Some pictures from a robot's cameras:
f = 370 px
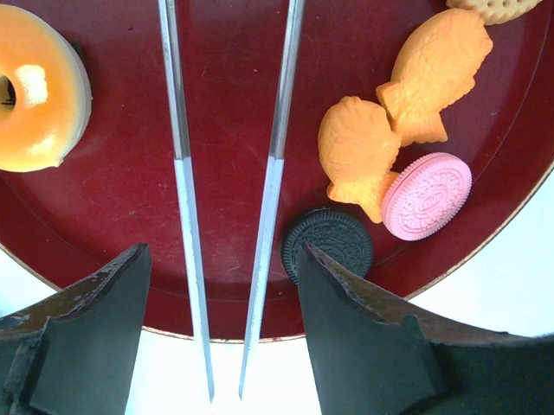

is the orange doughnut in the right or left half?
Left.
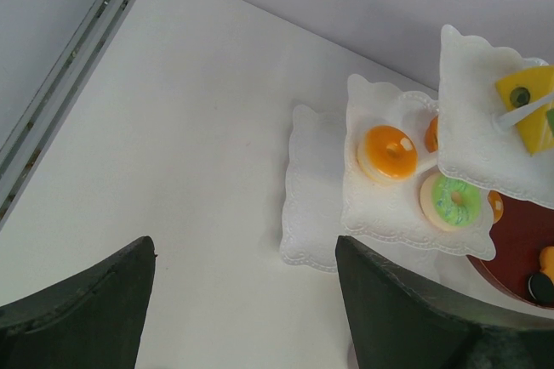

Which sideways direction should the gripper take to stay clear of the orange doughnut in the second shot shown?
Left.
